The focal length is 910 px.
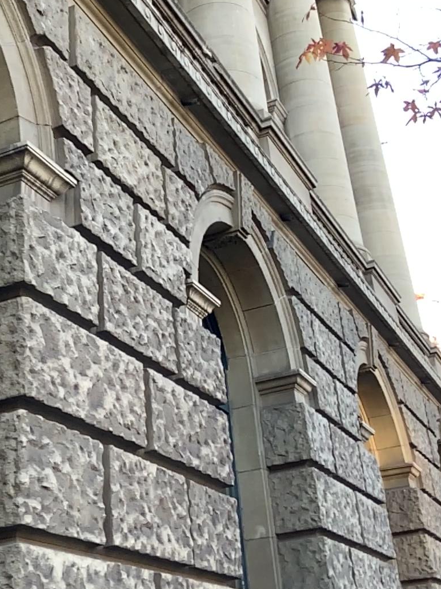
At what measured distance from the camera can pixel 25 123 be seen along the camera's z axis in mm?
4399

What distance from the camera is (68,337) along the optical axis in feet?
13.8

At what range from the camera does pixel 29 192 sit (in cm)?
427

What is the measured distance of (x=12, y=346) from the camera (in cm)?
386

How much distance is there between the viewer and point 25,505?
3.63m

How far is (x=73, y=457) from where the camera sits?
3986 mm

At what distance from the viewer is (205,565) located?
500 centimetres

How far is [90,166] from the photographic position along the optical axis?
4832mm

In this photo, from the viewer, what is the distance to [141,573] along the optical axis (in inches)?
168

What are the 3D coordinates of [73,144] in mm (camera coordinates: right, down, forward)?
(-776, -785, 4713)
